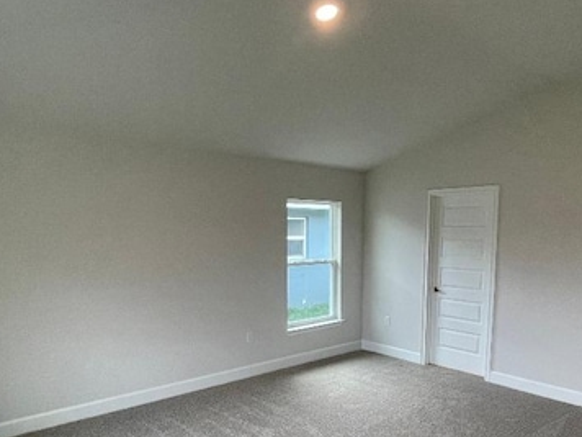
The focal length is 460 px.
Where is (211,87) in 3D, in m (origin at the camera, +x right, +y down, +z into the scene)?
(-0.54, -0.88, 3.38)

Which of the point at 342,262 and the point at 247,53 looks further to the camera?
the point at 342,262

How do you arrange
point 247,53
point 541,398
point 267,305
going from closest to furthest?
point 247,53 < point 541,398 < point 267,305

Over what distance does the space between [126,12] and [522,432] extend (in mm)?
3803

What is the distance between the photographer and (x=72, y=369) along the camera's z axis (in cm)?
368

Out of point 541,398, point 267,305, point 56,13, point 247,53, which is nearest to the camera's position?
point 56,13

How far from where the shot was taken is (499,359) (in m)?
4.41

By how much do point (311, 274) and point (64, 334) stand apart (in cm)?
276

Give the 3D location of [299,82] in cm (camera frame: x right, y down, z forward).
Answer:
(8, -96, 351)

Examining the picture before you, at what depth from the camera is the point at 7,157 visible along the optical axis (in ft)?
11.4

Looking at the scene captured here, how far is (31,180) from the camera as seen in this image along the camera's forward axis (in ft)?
11.7

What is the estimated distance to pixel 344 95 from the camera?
12.4 ft

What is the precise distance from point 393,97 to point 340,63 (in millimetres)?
784

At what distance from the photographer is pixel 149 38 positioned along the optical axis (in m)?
2.79

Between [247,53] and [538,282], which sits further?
[538,282]

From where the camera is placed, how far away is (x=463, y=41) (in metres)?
3.22

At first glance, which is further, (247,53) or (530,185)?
(530,185)

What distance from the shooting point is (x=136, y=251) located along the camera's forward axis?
4023 mm

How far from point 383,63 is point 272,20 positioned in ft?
3.13

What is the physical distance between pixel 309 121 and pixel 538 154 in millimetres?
2122

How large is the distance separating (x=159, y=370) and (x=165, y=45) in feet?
8.98

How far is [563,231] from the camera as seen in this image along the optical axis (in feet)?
13.2

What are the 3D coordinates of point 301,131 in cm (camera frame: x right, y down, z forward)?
(11, -76, 432)
